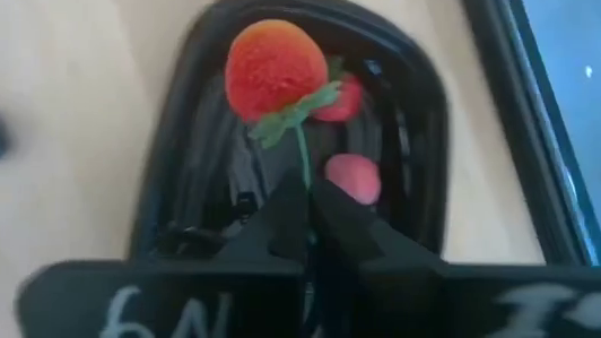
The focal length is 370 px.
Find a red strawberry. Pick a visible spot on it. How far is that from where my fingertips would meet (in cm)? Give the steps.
Where the fingertips would meet: at (302, 197), depth ≈ 10.9 cm
Red strawberry: at (345, 110), depth ≈ 21.7 cm
Ahead = object depth - fingertip depth = 21.7 - 10.9 = 10.8 cm
Right of the fingertips ≈ 3.6 cm
Down from the fingertips ≈ -3.3 cm
Total distance = √(ahead² + right² + down²) = √(10.8² + 3.6² + (-3.3)²) = 11.9 cm
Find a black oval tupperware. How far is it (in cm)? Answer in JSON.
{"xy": [214, 174], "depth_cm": 18.5}
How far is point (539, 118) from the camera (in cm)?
27.7
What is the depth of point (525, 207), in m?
0.282
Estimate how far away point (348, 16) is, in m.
0.193
